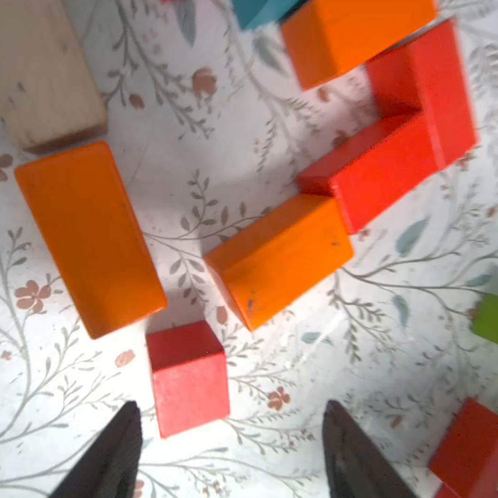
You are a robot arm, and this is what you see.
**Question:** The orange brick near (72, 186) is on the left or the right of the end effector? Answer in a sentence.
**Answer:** To reach the orange brick near (72, 186), the hand has to go left.

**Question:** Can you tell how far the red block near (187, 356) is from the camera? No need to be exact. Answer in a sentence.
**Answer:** The red block near (187, 356) is at a depth of 13 cm.

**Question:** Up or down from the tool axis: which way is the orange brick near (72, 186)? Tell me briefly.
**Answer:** Move the gripper up.

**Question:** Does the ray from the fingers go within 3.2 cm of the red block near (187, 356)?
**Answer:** Yes

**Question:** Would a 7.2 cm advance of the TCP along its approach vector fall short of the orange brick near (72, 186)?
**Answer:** No

